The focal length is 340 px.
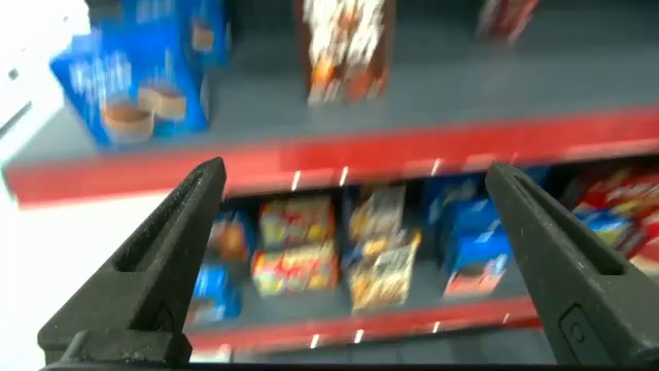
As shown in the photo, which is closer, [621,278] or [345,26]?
[621,278]

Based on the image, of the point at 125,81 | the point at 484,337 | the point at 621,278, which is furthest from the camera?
the point at 484,337

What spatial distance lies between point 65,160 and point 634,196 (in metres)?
0.978

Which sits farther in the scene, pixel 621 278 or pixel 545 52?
pixel 545 52

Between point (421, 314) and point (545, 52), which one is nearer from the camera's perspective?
point (545, 52)

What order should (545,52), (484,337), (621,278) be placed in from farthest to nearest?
(484,337), (545,52), (621,278)

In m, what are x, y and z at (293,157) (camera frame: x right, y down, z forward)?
(-0.030, -0.031, 0.327)

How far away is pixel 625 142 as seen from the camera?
0.349 meters

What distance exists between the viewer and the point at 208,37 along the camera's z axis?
17.16 inches

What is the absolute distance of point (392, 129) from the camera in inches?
12.98

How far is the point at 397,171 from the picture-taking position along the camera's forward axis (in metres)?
0.337

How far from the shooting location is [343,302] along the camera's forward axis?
0.659m

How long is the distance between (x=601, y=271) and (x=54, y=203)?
0.428m

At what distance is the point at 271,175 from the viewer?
0.334 meters

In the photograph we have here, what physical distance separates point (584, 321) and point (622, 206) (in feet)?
2.835

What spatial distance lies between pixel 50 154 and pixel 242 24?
1.104ft

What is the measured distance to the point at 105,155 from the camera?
33.6 cm

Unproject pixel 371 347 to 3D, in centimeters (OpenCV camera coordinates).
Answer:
(13.1, 44.8, 97.7)

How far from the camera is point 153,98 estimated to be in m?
0.316

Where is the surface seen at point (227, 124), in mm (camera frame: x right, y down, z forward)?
(-101, -68, 353)

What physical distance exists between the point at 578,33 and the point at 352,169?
0.404 meters

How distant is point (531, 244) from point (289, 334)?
61.5cm

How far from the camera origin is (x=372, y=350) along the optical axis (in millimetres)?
972
